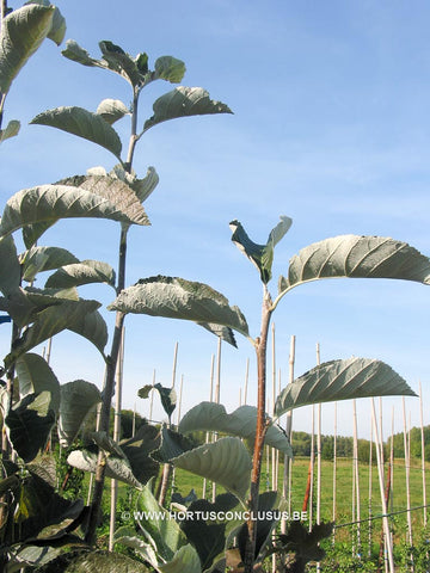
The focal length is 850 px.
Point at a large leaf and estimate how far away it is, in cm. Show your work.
Pixel: (179, 302)
Edge pixels: (121, 293), (243, 315)
Apparent span = sqrt((243 - 121)**2 + (315 - 293)**2) = 124 px
Actual span ~ 15.0 cm
Depth = focal length * actual span / apparent span = 850 * 15.0 / 124 = 102.8 cm
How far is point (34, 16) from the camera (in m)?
1.06
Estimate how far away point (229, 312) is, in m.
1.02
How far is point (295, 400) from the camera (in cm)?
102.4
